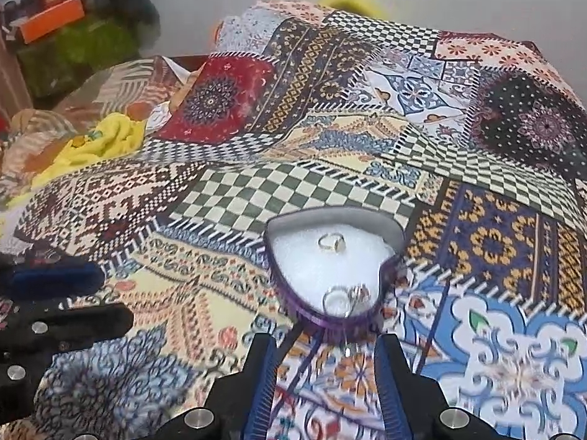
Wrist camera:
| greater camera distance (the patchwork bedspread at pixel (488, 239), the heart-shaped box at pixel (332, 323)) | the patchwork bedspread |
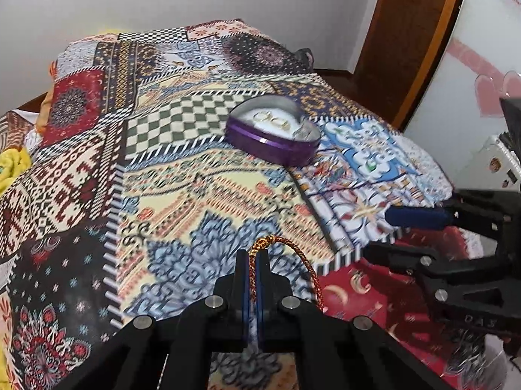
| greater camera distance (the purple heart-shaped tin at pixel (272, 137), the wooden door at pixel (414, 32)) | the wooden door |
